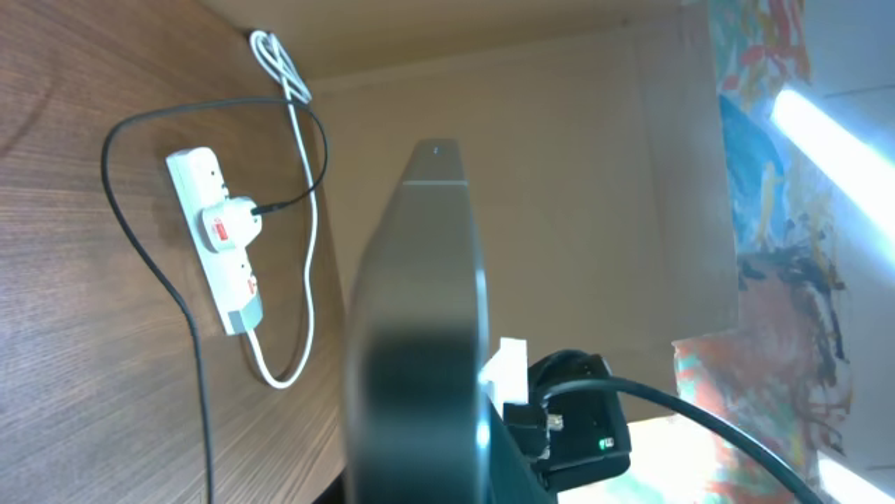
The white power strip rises 2.6 cm from the table.
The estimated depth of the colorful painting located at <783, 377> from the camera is 231.9 cm.
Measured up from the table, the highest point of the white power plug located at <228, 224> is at 5.9 cm.
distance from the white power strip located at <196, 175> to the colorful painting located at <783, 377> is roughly 281.7 cm
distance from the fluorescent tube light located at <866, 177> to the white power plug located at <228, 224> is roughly 279.1 cm
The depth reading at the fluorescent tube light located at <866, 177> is 213.2 cm.
